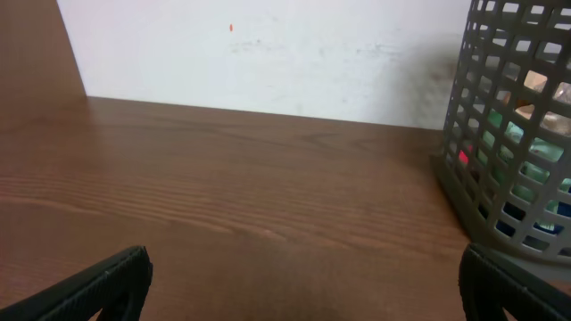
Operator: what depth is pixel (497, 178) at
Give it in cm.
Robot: 28.1 cm.
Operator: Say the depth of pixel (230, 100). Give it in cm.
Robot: 62.5 cm.
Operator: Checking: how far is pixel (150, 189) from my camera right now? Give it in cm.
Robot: 38.7 cm.
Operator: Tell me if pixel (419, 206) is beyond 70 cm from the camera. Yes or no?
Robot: No.
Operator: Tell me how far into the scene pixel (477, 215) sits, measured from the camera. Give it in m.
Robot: 0.311 m.
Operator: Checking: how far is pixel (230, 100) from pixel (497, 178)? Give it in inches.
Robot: 19.6 in.
